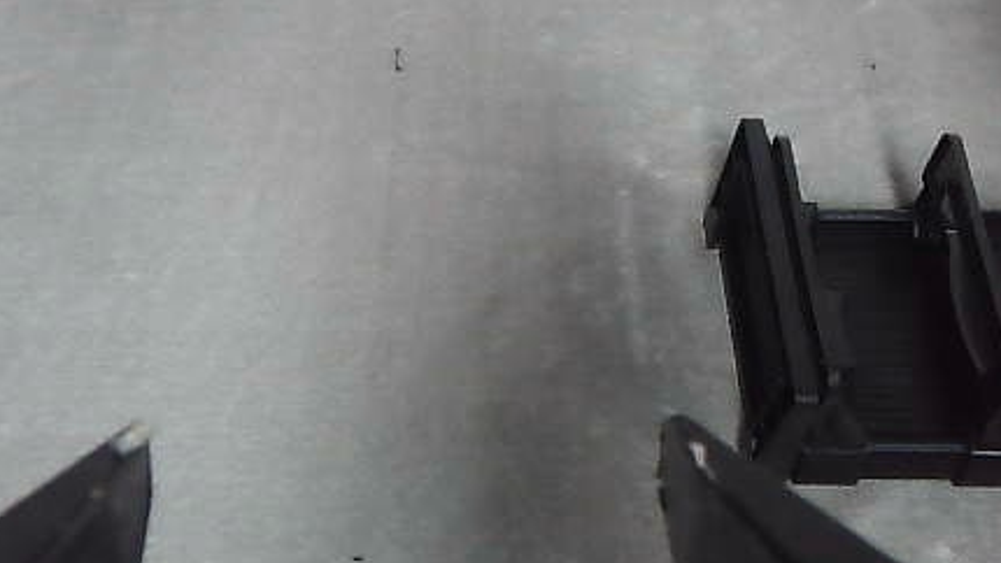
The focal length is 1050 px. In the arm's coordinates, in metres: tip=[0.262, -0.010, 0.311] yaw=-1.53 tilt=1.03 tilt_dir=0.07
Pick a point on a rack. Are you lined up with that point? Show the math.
Rack: at (916, 343)
Going straight down, the gripper lands: below the image
Gap right in the image ≈ 0.192 m
Gap up in the image ≈ 0.171 m
Image right, in the arm's axes = (cos(yaw), sin(yaw)) = (cos(-1.53), sin(-1.53)) = (0.041, -0.999)
Image up, in the arm's axes = (-sin(yaw), cos(yaw)) = (0.999, 0.041)
Move = gap right * image right + gap up * image up = 0.192 * (0.041, -0.999) + 0.171 * (0.999, 0.041) = (0.179, -0.185) m
New position = tip + move = (0.262, -0.010) + (0.179, -0.185) = (0.441, -0.195) m
Distance to move = sqrt(0.179^2 + (-0.185)^2) = 0.257 m
Lined up (within 0.02 m)? 0.257 >= 0.02, so no
